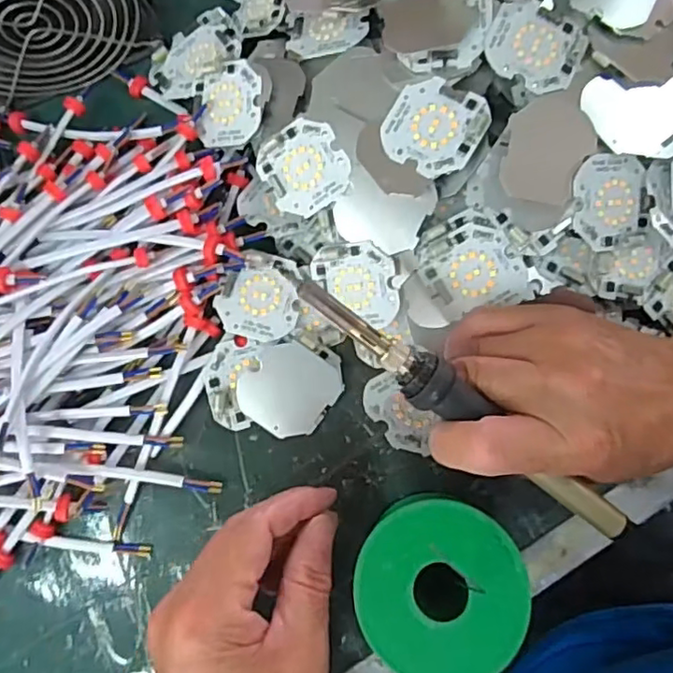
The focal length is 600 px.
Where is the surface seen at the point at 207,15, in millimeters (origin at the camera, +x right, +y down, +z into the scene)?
(-82, -204, 370)

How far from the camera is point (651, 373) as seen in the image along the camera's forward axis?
0.837 ft

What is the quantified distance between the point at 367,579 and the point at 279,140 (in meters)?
0.219

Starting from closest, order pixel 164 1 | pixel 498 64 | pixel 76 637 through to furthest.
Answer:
pixel 498 64
pixel 76 637
pixel 164 1

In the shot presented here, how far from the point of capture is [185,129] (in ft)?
1.091

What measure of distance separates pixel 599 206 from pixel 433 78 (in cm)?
10.4

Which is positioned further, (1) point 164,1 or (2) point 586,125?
(1) point 164,1

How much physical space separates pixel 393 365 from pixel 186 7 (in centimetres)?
29.0

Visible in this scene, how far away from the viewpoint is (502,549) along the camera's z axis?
9.62 inches

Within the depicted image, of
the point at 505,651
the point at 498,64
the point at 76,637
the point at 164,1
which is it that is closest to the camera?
the point at 505,651

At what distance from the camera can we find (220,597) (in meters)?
0.236

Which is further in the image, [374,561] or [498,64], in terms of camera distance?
[498,64]

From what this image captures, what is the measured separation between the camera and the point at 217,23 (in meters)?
0.363

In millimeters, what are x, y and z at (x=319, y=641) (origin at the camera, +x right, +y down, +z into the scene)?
(-7, 120, 247)

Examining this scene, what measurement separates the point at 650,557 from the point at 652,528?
0.061ft

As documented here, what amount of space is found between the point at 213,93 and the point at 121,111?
0.069m

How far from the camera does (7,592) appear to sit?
33.1 centimetres

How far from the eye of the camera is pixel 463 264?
0.301 meters

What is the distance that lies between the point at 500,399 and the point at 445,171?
0.385 feet

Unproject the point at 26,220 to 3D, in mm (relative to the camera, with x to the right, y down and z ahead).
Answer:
(-170, -65, 329)

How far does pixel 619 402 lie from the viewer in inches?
9.38

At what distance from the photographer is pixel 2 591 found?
0.331 metres

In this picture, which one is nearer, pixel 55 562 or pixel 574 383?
pixel 574 383
